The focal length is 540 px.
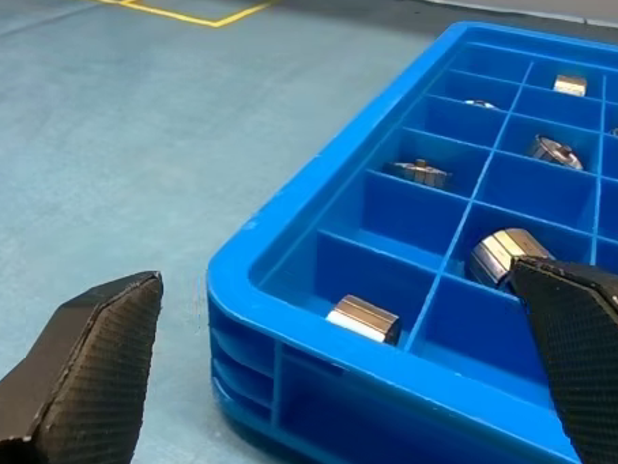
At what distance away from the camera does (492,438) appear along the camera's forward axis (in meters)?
0.131

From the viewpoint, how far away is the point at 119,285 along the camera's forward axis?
0.302 feet

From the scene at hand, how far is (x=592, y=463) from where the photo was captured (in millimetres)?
82

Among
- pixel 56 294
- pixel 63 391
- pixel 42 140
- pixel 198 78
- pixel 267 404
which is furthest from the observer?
pixel 198 78

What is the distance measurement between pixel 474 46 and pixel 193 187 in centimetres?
25.3

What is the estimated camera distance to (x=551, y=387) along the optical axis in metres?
0.094

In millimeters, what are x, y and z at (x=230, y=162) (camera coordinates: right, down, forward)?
(-51, -45, 345)

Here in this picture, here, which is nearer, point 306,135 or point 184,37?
point 306,135

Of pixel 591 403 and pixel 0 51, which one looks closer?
pixel 591 403

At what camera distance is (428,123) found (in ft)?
1.137

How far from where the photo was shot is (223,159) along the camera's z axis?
34.7 cm

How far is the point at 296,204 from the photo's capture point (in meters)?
0.197

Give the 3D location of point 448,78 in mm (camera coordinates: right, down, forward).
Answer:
(98, -108, 379)

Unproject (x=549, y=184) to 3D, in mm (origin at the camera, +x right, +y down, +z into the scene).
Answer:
(123, -24, 279)

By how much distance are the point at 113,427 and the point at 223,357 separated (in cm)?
9.5

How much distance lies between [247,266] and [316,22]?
51.1 centimetres

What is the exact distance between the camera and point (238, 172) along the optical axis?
0.337 meters

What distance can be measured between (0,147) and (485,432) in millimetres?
333

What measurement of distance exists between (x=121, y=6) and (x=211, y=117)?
0.315m

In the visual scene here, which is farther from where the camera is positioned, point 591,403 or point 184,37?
point 184,37

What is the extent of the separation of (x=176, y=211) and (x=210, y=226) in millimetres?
23

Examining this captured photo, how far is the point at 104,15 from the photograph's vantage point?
57.3cm

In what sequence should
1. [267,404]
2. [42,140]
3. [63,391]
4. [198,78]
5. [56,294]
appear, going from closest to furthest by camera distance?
[63,391], [267,404], [56,294], [42,140], [198,78]
